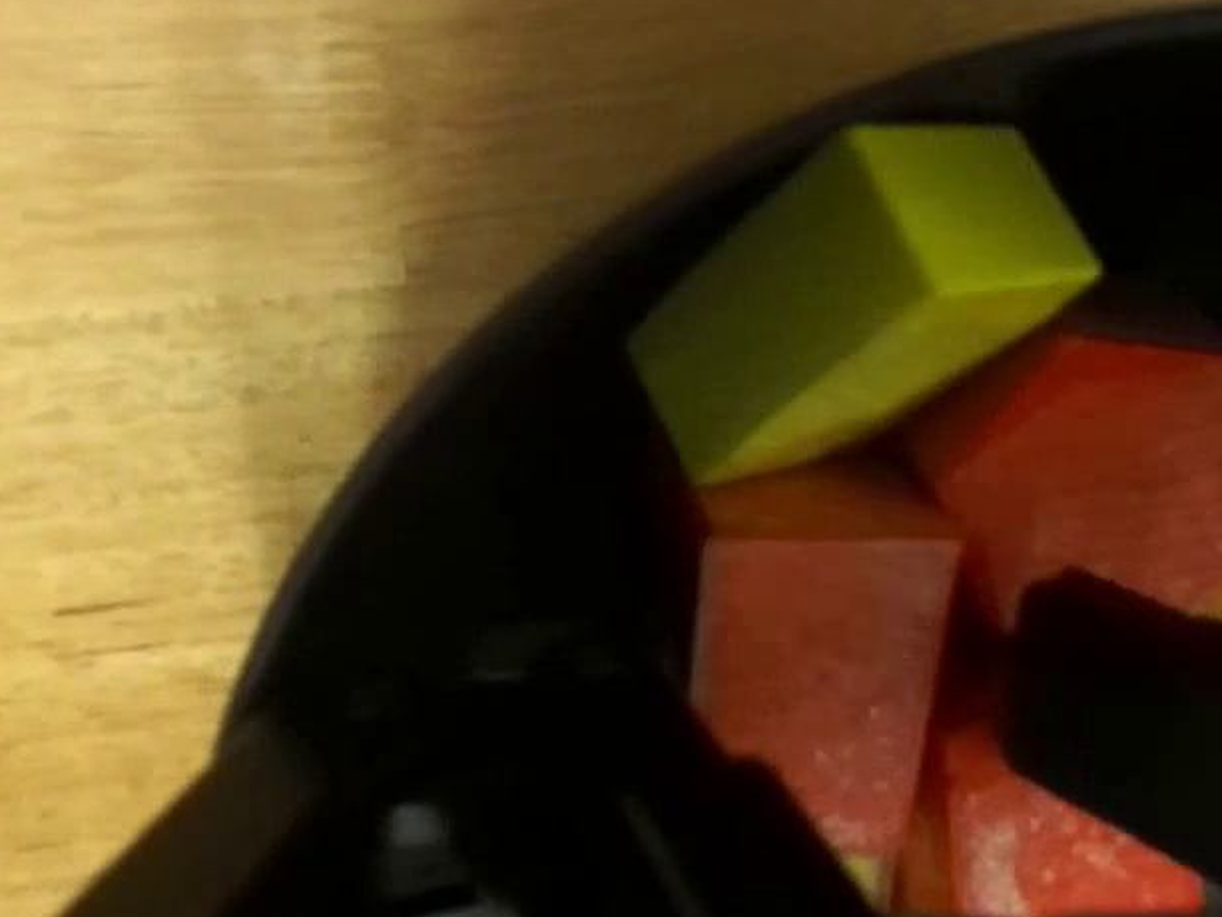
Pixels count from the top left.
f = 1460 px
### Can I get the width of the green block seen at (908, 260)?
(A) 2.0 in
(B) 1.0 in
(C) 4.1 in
(B) 1.0 in

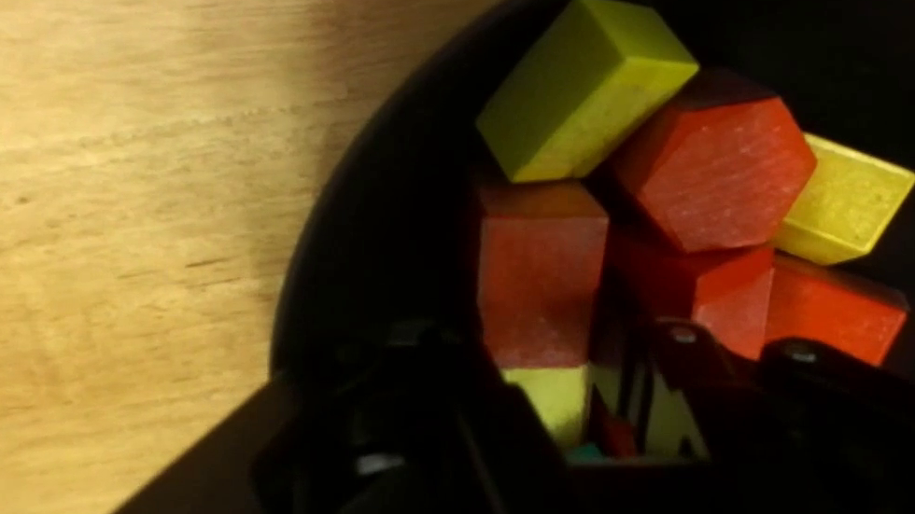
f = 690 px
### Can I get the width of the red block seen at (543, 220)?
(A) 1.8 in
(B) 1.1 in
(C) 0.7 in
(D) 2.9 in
(B) 1.1 in

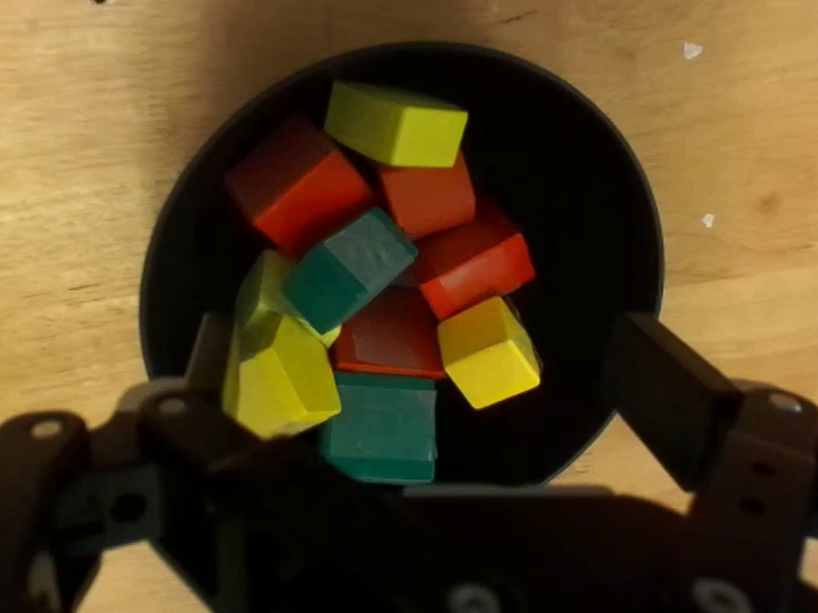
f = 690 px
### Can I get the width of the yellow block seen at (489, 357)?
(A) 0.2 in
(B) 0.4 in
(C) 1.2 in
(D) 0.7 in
(C) 1.2 in

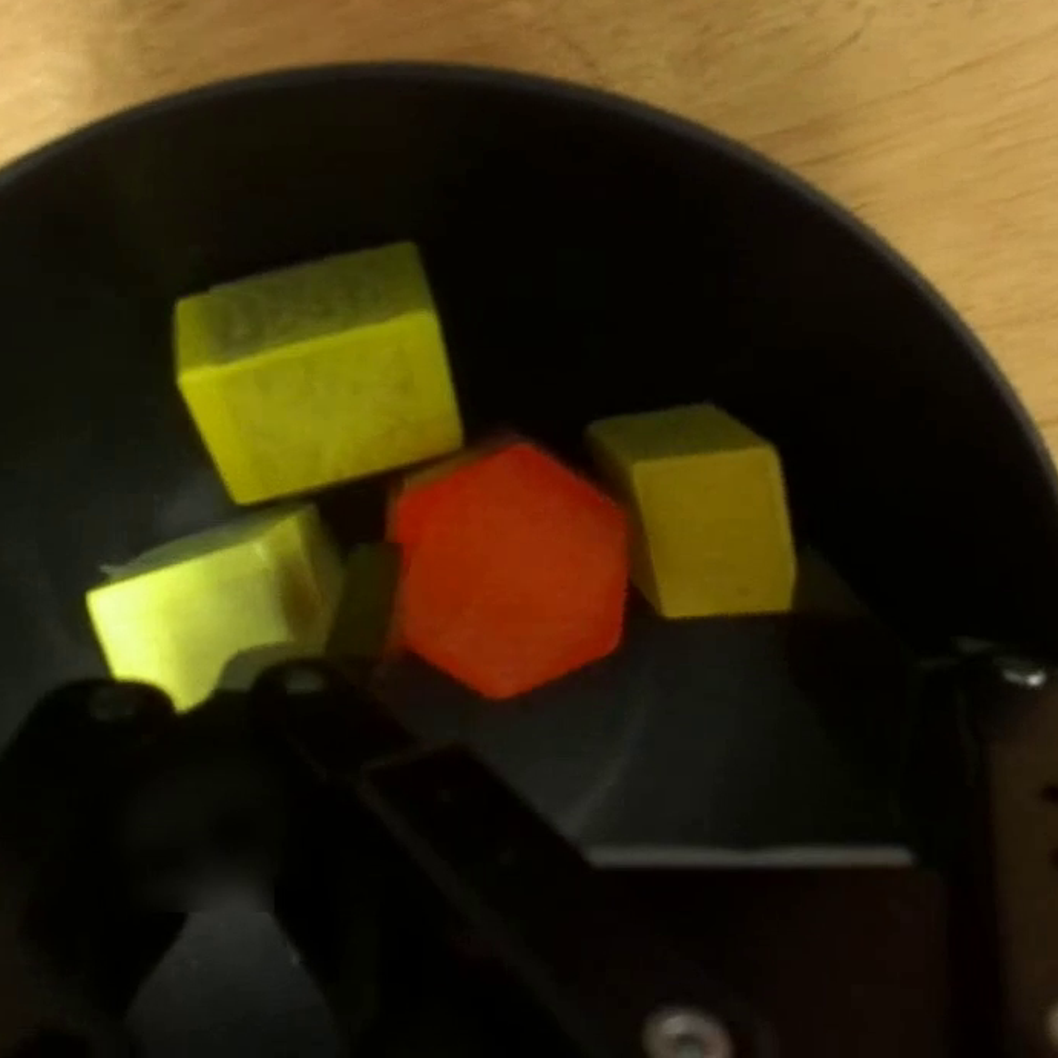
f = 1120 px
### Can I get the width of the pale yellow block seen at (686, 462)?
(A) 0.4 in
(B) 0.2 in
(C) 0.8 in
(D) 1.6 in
(C) 0.8 in

